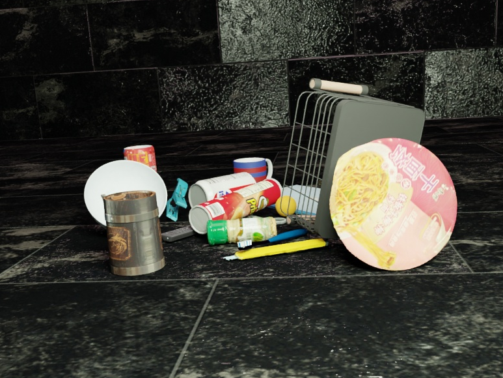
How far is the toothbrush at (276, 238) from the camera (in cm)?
93.4
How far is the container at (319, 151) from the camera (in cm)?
94.7
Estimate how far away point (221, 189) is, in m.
1.17
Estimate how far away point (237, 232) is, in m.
0.94
